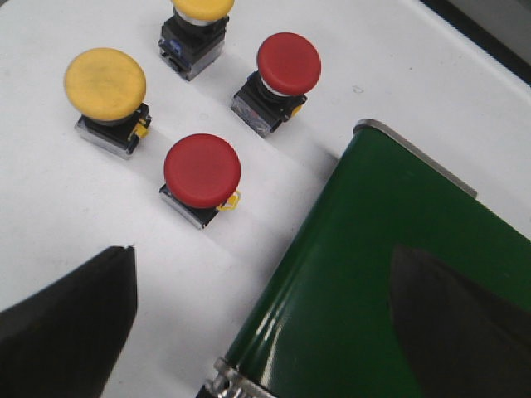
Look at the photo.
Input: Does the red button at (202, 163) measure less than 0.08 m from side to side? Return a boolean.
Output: true
